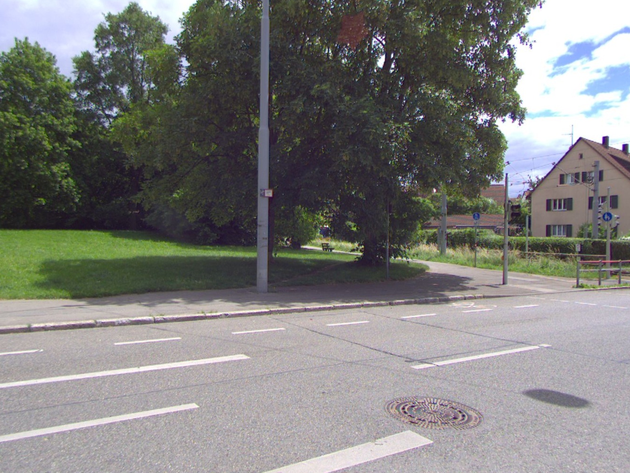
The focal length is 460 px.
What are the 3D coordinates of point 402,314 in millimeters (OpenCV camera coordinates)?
(1823, 1583, 10075)

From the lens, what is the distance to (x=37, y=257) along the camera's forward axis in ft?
52.2

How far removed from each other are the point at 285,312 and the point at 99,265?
846 centimetres

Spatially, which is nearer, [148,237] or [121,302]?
[121,302]

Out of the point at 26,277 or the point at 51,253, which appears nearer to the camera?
the point at 26,277

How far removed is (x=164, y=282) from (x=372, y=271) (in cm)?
826

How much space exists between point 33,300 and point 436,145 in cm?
1194

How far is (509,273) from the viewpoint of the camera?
20855 millimetres

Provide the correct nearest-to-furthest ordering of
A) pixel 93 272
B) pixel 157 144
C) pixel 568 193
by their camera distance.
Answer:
pixel 93 272, pixel 157 144, pixel 568 193

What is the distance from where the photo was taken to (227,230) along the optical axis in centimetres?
3570

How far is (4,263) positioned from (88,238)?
1356 cm

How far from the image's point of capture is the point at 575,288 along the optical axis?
16.9m

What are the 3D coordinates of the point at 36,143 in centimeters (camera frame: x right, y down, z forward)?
(-2006, -643, 3158)

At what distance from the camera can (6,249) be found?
18.2 metres

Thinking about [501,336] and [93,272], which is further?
[93,272]

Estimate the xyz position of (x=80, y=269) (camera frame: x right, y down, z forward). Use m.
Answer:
(-7.39, 1.00, 13.94)

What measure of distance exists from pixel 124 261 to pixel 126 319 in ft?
29.5

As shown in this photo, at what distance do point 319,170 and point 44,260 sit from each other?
32.5ft

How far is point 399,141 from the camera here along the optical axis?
14.2 m

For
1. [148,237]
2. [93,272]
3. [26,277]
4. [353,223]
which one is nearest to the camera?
[26,277]

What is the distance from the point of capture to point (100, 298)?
33.6ft

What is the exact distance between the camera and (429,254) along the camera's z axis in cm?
3216

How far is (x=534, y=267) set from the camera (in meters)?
24.1
